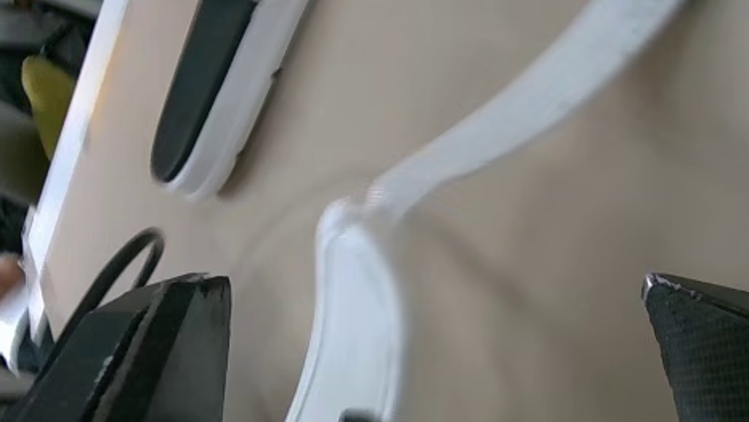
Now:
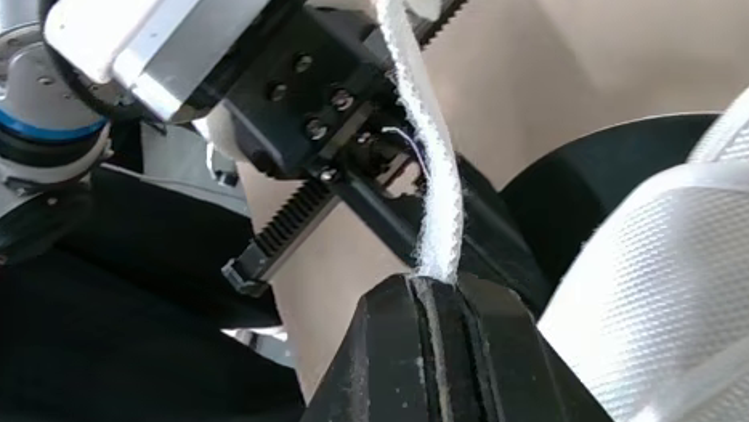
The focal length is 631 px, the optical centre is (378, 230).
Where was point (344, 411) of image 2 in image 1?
on the gripper
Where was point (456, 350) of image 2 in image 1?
on the gripper
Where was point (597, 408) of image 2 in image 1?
on the gripper
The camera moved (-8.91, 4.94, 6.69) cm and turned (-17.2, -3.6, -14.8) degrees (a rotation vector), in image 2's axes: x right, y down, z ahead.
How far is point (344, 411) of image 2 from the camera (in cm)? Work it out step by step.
Same point in image 1: it moves with the camera, so can't triangulate
Depth by eye ≈ 6.4 cm
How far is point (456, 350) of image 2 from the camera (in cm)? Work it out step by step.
Same point in image 1: it moves with the camera, so can't triangulate
Depth by eye ≈ 6.9 cm
